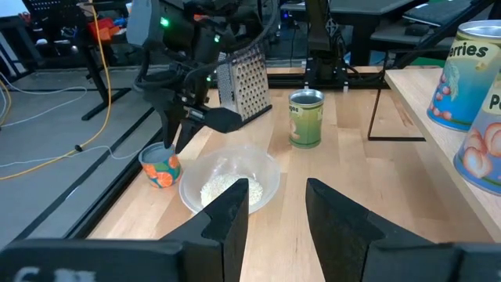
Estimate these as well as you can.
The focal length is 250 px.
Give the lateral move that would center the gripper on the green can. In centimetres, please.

9.3 cm right

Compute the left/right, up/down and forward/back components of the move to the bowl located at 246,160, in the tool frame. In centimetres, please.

2.3 cm left / 12.8 cm down / 31.9 cm forward

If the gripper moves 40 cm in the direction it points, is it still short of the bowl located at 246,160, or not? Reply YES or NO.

NO

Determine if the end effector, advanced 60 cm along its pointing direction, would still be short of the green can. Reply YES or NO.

NO

